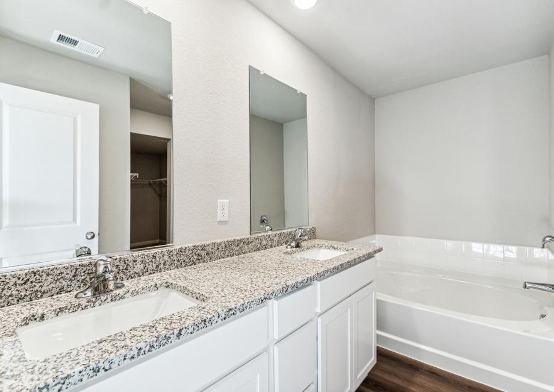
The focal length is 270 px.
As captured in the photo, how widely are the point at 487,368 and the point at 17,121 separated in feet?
8.84

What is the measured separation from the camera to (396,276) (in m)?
2.76

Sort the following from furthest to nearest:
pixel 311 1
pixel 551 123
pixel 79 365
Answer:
pixel 551 123, pixel 311 1, pixel 79 365

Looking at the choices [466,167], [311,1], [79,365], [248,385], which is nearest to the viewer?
[79,365]

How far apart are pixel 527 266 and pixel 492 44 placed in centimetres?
189

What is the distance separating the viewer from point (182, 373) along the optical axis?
70cm

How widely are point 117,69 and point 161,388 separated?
115cm

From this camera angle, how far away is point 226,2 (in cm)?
155

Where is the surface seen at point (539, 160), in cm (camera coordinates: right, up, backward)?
(228, 31, -234)

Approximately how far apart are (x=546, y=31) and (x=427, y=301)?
2.33 metres

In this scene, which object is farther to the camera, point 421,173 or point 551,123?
point 421,173

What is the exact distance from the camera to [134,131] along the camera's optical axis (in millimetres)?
1170

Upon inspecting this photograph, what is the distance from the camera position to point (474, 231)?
2645mm

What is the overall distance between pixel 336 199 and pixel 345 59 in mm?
1250

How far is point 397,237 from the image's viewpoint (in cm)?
311

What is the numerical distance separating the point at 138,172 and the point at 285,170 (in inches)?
42.3

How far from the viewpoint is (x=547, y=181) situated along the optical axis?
90.7 inches

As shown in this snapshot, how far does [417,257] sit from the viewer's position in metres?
2.95

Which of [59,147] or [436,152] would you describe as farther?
[436,152]

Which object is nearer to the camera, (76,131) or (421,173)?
(76,131)

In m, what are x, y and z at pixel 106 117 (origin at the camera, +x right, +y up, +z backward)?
(-0.68, 0.31, -1.07)

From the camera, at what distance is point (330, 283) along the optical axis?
1306mm

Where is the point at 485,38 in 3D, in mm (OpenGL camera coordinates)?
(1594, 1202, -2068)
